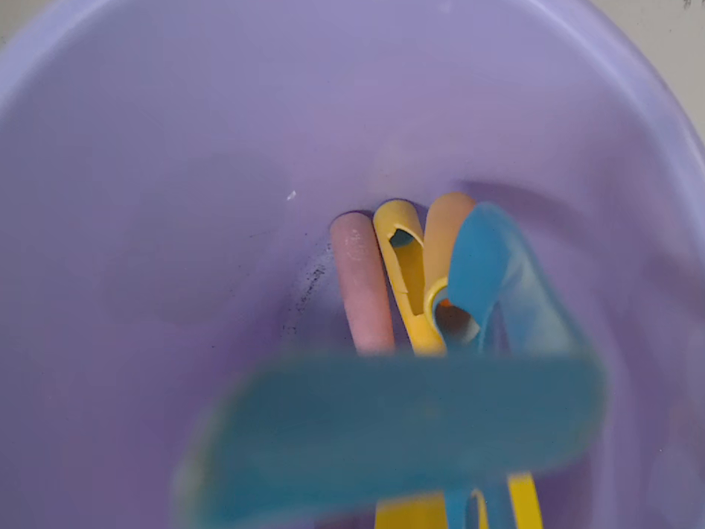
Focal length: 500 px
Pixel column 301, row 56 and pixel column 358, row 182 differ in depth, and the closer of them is pixel column 301, row 56.
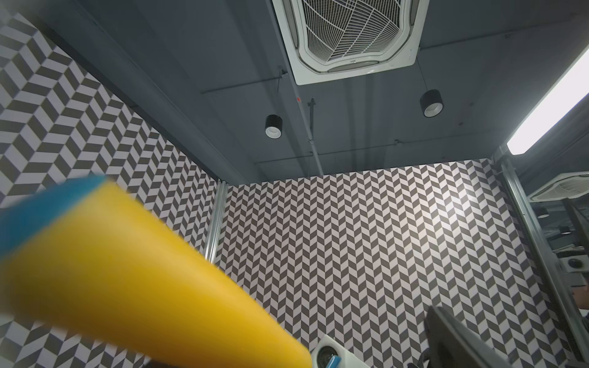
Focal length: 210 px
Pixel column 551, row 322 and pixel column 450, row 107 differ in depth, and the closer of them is pixel column 551, row 322.
